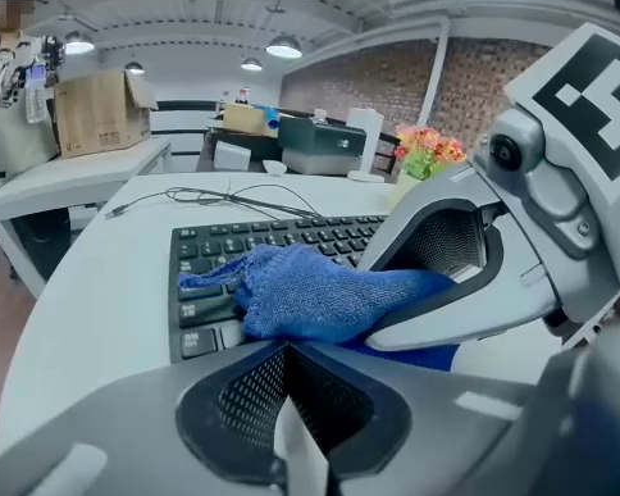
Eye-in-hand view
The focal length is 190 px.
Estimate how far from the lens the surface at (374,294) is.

9.5 cm.

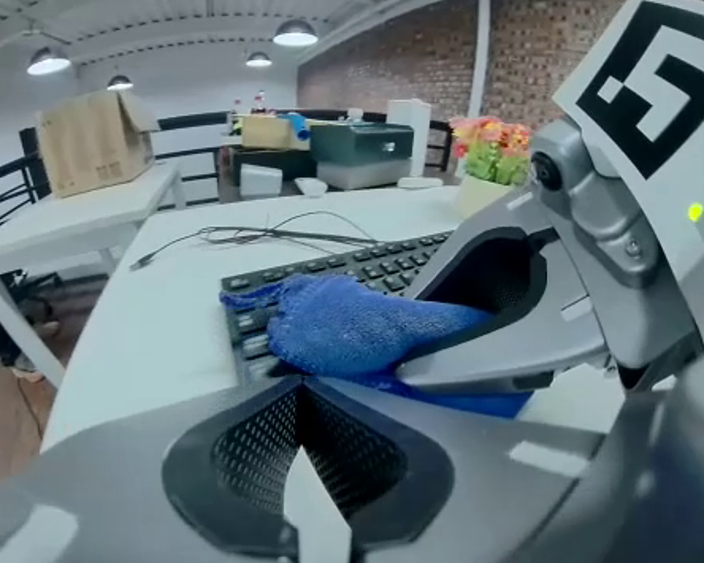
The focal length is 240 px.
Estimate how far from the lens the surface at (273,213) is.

36.6 cm.

